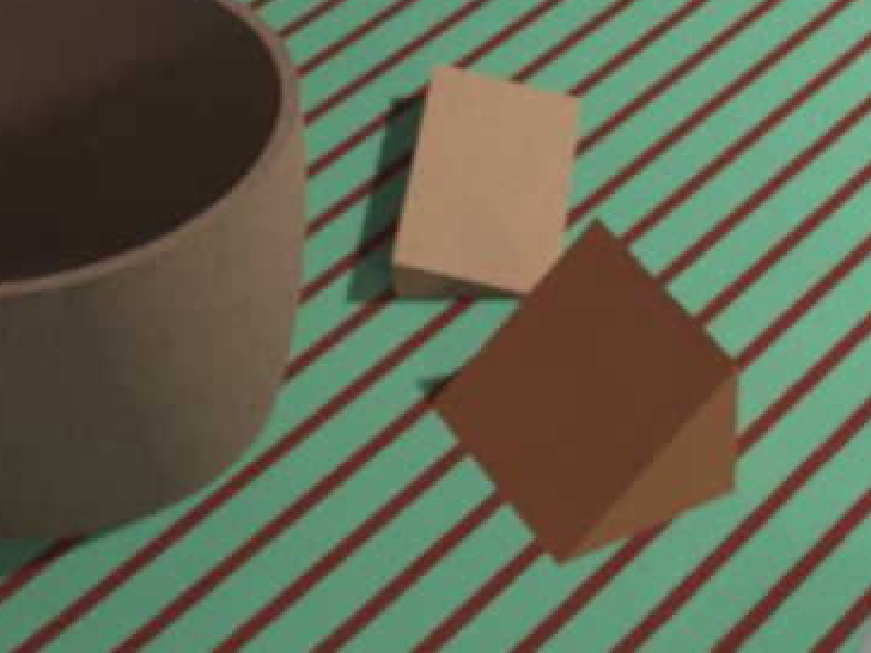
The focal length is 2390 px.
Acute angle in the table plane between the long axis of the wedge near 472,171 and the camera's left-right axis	83 degrees
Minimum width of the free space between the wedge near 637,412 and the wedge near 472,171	2 cm
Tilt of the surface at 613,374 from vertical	50 degrees
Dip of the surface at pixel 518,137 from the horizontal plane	15 degrees
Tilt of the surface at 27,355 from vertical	3 degrees
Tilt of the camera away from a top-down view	50 degrees
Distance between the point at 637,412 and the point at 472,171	15 cm
